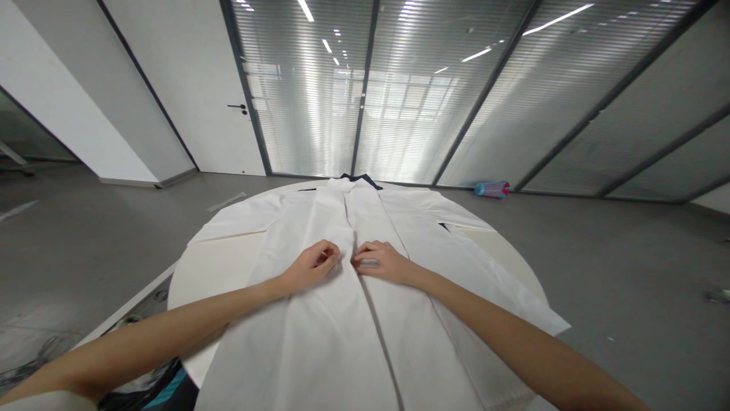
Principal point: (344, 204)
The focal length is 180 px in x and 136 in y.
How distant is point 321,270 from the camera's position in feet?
1.020

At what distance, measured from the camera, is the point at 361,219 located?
510 millimetres

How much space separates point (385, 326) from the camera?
0.278 metres

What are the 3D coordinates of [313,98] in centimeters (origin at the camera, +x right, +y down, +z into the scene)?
(-56.3, -259.1, 331.3)

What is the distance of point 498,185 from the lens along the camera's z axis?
87.53 inches

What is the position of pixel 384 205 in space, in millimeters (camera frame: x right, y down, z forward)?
(131, 1, 589)

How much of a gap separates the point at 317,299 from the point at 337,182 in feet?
1.610

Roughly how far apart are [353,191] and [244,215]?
1.168 feet

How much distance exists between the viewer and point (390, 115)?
243.69 inches

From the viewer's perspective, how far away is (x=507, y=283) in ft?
1.189

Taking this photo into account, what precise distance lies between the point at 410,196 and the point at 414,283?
40.9 cm

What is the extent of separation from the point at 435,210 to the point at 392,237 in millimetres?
233

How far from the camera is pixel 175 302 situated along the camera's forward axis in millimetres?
312

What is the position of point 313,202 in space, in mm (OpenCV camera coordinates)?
(-96, -12, 570)

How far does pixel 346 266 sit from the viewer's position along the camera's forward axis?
33.2cm

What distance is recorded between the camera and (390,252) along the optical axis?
0.327m
